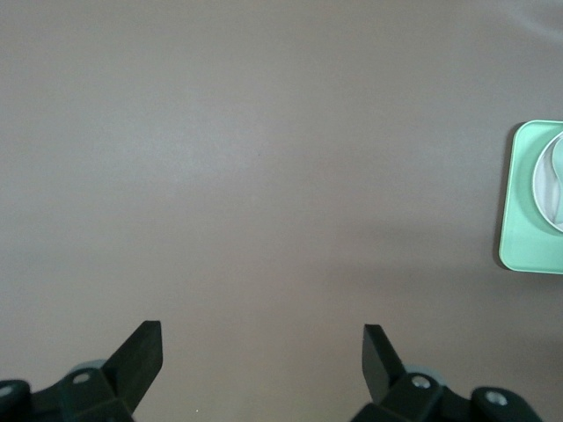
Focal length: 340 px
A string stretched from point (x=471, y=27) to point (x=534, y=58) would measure 121 mm.
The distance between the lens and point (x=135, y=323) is 649 mm.
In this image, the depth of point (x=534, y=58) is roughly 585 mm.
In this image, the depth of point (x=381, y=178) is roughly 611 mm.
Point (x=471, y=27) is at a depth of 584 mm.
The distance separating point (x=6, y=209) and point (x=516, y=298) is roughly 966 mm.
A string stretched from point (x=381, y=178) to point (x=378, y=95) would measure 146 mm.
